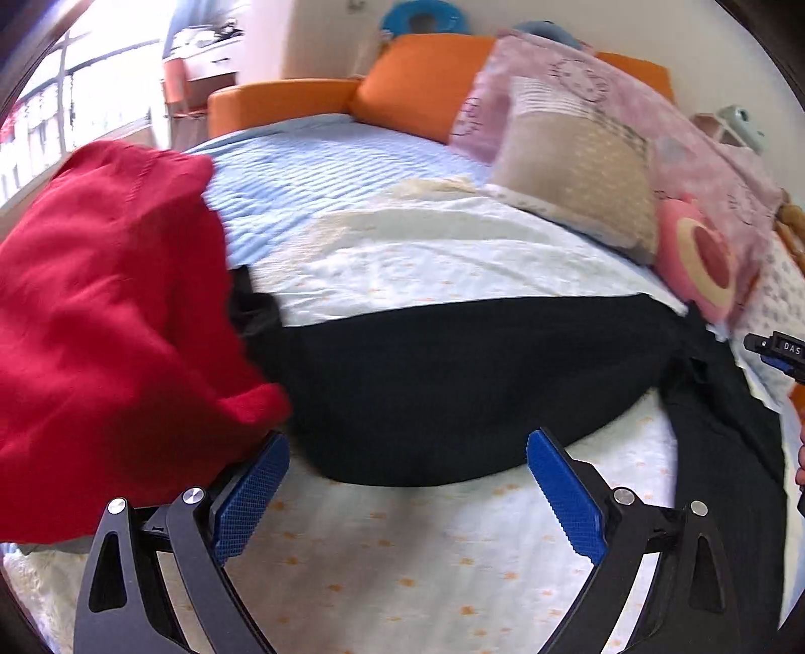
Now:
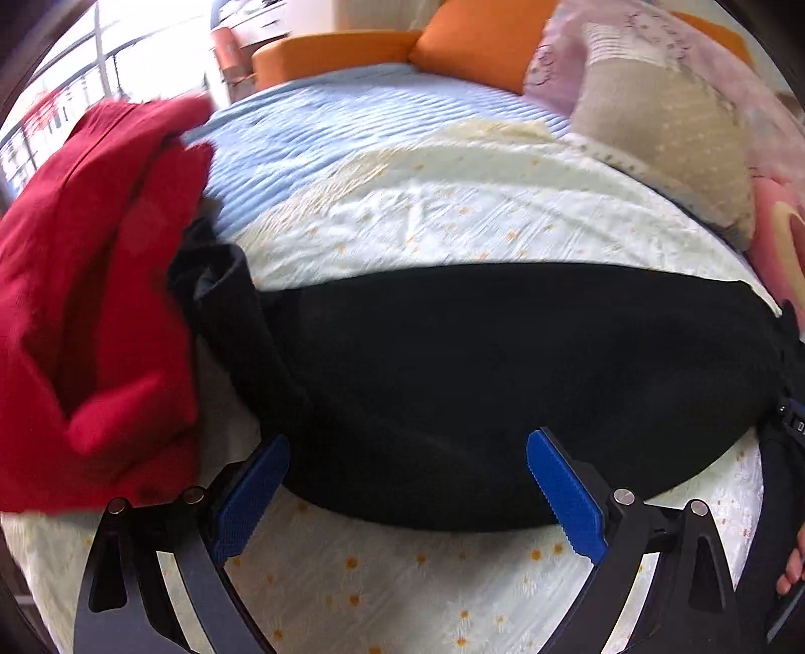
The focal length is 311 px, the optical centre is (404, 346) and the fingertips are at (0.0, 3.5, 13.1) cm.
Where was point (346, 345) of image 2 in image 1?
[346, 366]
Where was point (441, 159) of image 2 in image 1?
[387, 220]
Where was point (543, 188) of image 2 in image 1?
[468, 241]
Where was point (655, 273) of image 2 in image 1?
[561, 298]
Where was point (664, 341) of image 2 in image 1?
[566, 347]
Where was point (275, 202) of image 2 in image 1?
[260, 257]
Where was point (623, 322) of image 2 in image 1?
[532, 337]
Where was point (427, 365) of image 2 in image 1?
[402, 376]
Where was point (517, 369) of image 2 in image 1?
[462, 374]
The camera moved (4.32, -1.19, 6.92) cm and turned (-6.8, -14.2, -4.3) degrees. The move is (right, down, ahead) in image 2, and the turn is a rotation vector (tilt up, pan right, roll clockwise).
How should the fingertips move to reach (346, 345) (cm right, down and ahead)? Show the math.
Same point in image 1: (346, 366)
Lens distortion: small
Corrected for the turn = (346, 366) rotated by (6.8, 14.2, 4.3) degrees = (424, 327)
Shift in x = 424 - 346 = 78 px
Pixels from centre = 424 - 404 = 20 px
Depth = (focal length * move right - pixels from centre * move ahead) / shift = (311 * 4.32 - 20 * 6.92) / 78 = (1343.52 - 138.4) / 78 = 1205.12 / 78 = 15.5 cm
Right of the camera = (x - centre x) * depth / focal length = (346 - 404) * 15.5 / 311 = -2.9 cm
Down from the camera = (y - centre y) * depth / focal length = (345 - 346) * 15.5 / 311 = 0.0 cm
From the fingertips = (right, down, depth) - fingertips = (-2.9, 0.0, 15.5) - (0.0, 3.5, 13.1) = (-2.9, -3.5, 2.4) cm
Between the fingers? no
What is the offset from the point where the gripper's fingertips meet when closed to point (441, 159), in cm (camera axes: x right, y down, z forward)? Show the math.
Same point in image 1: (387, 220)
Lens distortion: too large to triangulate
Depth ≈ 25.5 cm
Right of the camera ≈ 3.5 cm
Down from the camera ≈ -17.8 cm
From the fingertips = (right, down, depth) - fingertips = (3.5, -17.8, 25.5) - (0.0, 3.5, 13.1) = (3.5, -21.3, 12.4) cm
Between the fingers? no
